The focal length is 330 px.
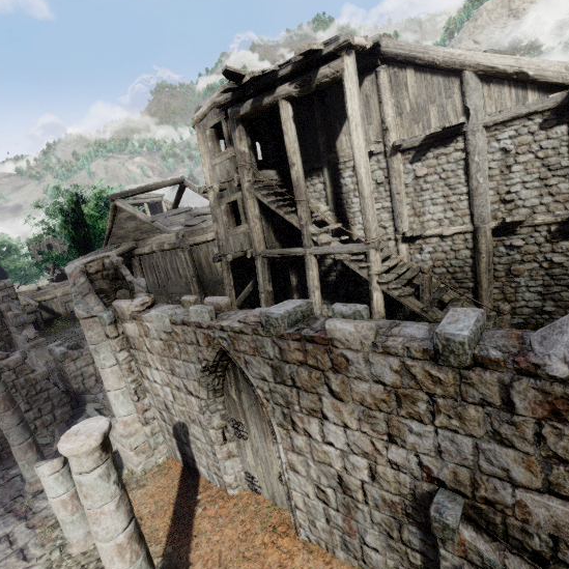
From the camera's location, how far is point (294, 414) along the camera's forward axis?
5132 mm

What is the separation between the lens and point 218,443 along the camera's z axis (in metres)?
6.97

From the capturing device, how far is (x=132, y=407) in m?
8.67

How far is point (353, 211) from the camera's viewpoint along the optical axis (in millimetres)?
12555

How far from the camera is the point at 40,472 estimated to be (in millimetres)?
6518

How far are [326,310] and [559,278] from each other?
7.90 metres

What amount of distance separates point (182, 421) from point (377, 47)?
1186 cm

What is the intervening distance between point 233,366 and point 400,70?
10.2 m

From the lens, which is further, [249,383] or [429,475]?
[249,383]

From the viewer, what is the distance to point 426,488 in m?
3.99

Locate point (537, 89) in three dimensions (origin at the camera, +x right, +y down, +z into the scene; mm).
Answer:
(6500, -4979, 8758)

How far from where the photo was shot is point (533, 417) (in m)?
3.02

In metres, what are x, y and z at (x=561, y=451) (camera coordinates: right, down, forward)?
(2.53, 1.53, 2.94)

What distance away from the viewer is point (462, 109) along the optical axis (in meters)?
9.78

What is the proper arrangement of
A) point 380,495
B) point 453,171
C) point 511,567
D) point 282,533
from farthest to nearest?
point 453,171 > point 282,533 > point 380,495 > point 511,567

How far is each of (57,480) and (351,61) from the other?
40.1ft

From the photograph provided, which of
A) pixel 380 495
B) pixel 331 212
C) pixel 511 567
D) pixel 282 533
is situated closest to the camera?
pixel 511 567

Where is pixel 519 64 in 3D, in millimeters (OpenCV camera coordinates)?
(6003, -5576, 8729)

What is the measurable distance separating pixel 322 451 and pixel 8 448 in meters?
12.1

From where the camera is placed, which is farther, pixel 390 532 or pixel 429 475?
pixel 390 532

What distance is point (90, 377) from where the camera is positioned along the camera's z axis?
12733mm

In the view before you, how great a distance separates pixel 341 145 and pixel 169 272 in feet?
37.1
